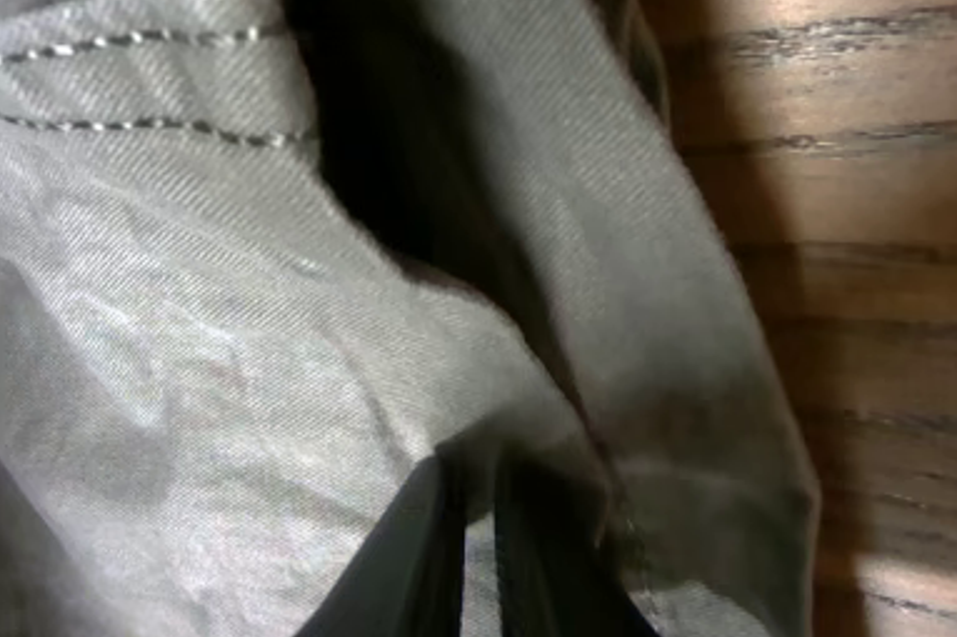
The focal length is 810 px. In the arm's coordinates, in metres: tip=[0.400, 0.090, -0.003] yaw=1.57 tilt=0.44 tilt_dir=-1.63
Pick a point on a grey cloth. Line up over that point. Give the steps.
Grey cloth: at (211, 363)
Where the gripper would land: (475, 503)
Error right in the image ≈ -0.039 m
Error up in the image ≈ 0.008 m
Image right, in the arm's axes = (cos(yaw), sin(yaw)) = (cos(1.57), sin(1.57)) = (0.001, 1.000)
Image up, in the arm's axes = (-sin(yaw), cos(yaw)) = (-1.000, 0.001)
Move = error right * image right + error up * image up = -0.039 * (0.001, 1.000) + 0.008 * (-1.000, 0.001) = (-0.008, -0.039) m
Target = tip + move = (0.400, 0.090) + (-0.008, -0.039) = (0.392, 0.051) m
Length of the move = sqrt((-0.008)^2 + (-0.039)^2) = 0.040 m
Lined up before the move (within 0.02 m)? 0.040 >= 0.02, so no
